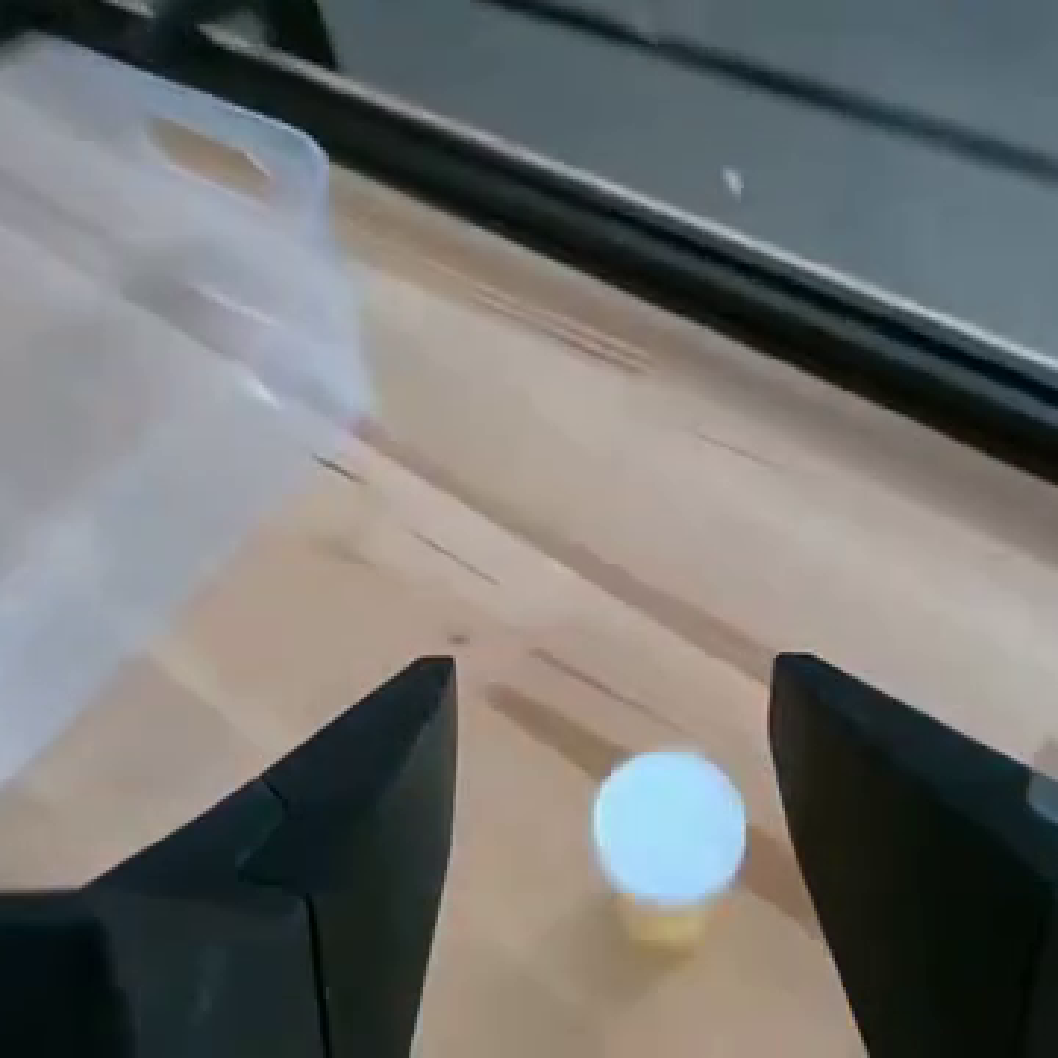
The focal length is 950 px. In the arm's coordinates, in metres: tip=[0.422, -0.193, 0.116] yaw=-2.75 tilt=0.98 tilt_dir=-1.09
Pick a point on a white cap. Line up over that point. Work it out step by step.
White cap: at (671, 812)
Going straight down, the gripper lands at: (655, 848)
Offset right in the image ≈ 0.004 m
Offset up in the image ≈ 0.006 m
Image right, in the arm's axes = (cos(yaw), sin(yaw)) = (cos(-2.75), sin(-2.75)) = (-0.924, -0.382)
Image up, in the arm's axes = (-sin(yaw), cos(yaw)) = (0.382, -0.924)
Move = offset right × image right + offset up × image up = 0.004 × (-0.924, -0.382) + 0.006 × (0.382, -0.924) = (-0.001, -0.007) m
Target = tip + move = (0.422, -0.193) + (-0.001, -0.007) = (0.421, -0.200) m
Distance to move = √((-0.001)² + (-0.007)²) = 0.007 m
Lined up before moving (within 0.02 m)? 0.007 < 0.02, so yes
